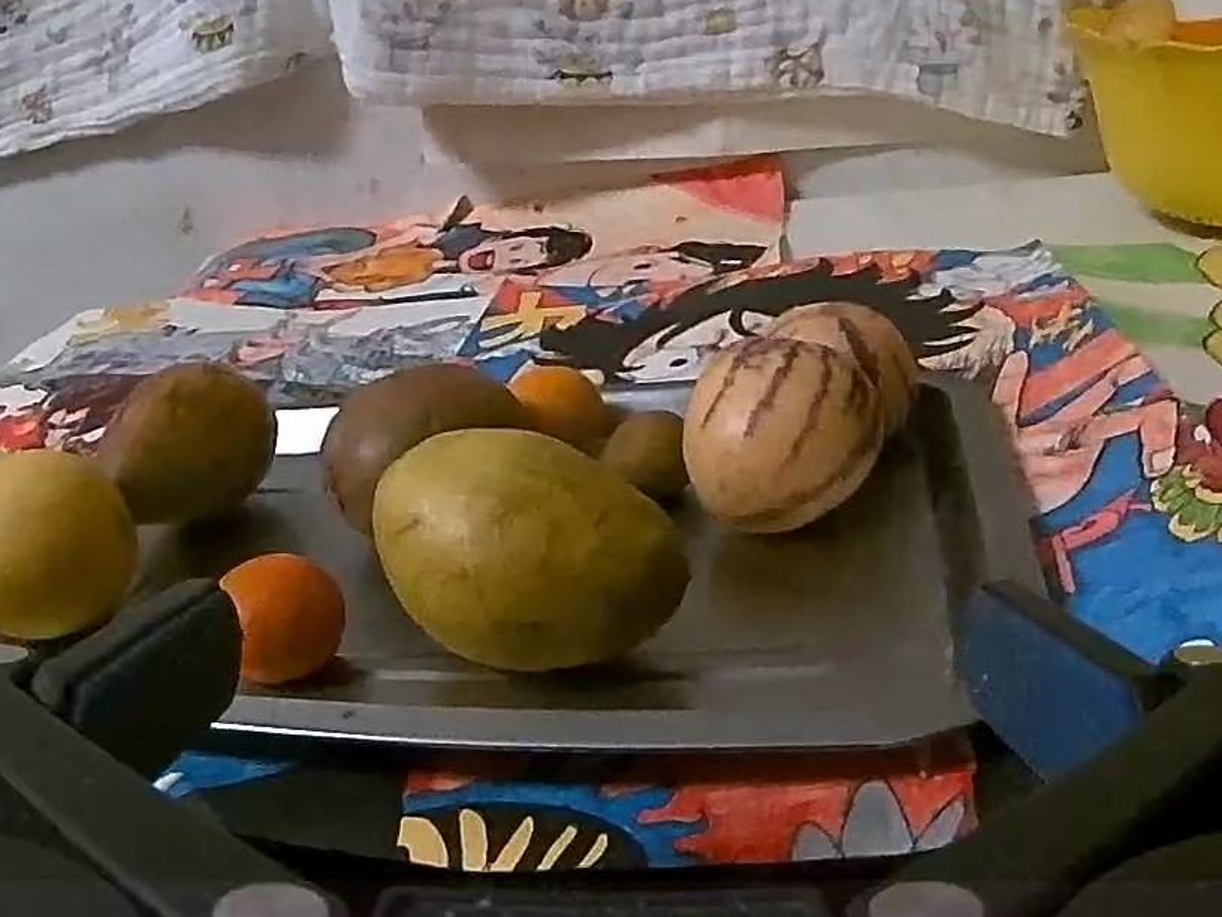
Going straight to the striped melon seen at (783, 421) from the yellow-green fruit seen at (525, 555), does the wrist move toward the image's right or left side?
A) left B) right

B)

Which way, left or right in the camera view, would the striped melon need to slide to close the horizontal gap with the yellow-green fruit seen at (525, 555)?
A) left B) right

A)

